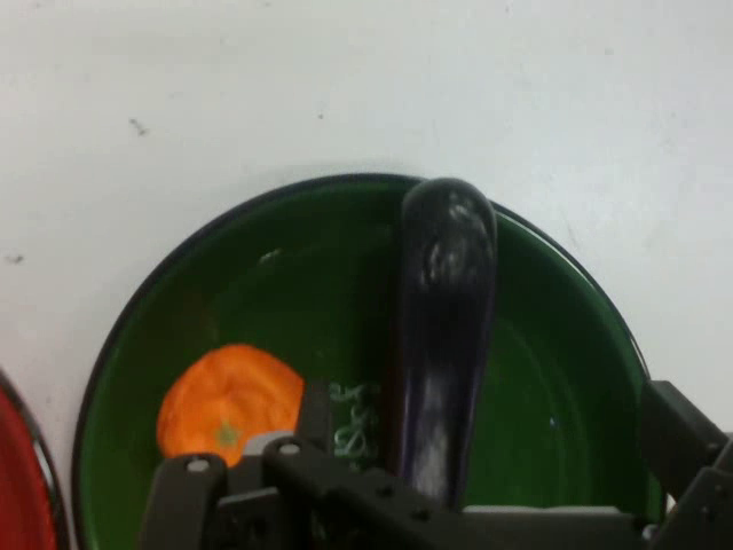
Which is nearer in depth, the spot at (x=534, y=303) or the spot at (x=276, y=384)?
the spot at (x=276, y=384)

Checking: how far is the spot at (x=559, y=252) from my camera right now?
29.3 centimetres

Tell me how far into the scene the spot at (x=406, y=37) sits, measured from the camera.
33.5 centimetres

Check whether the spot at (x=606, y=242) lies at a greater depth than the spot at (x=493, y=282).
yes

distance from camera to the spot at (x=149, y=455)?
27.6 centimetres

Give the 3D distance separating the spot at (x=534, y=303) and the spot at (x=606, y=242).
4.8 centimetres

